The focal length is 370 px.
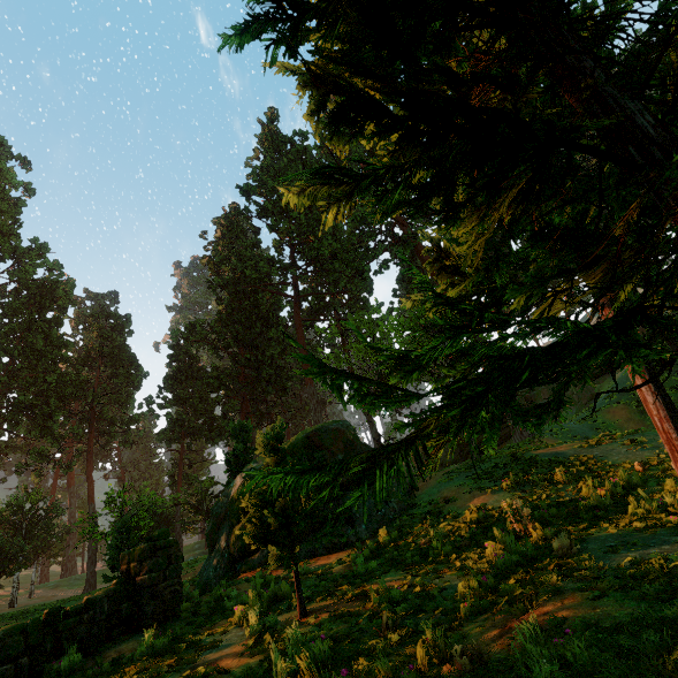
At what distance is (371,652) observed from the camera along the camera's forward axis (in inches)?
161

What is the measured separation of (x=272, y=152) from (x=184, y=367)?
26480 millimetres

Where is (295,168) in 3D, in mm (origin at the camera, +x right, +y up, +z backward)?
(-4271, 16770, -36878)

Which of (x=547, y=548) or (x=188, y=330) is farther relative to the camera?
(x=188, y=330)

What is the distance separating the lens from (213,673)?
16.5 ft

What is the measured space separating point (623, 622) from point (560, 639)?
2.44ft

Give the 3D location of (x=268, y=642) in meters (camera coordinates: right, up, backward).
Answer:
(-1.07, -4.65, -5.54)

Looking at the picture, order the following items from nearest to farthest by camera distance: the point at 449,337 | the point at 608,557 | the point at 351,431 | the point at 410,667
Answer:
the point at 449,337
the point at 410,667
the point at 608,557
the point at 351,431

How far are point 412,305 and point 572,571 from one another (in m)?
6.78

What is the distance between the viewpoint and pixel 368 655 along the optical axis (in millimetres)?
4188

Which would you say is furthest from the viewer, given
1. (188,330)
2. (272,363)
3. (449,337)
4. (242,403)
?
(188,330)

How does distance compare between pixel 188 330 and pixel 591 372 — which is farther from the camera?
pixel 188 330

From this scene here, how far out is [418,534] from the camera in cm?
1163

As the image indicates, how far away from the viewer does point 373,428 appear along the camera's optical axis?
3890 cm

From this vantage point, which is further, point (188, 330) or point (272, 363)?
point (188, 330)

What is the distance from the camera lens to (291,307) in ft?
139

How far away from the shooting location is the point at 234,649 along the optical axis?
585 centimetres

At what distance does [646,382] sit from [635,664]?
7.68 ft

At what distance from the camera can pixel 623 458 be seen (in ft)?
39.7

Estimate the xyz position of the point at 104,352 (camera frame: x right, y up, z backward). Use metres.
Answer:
(-26.99, -1.62, -42.96)

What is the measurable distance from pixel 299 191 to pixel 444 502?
44.4 ft

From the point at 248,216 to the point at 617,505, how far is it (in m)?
34.9

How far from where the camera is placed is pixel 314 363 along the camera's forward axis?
5.14 feet
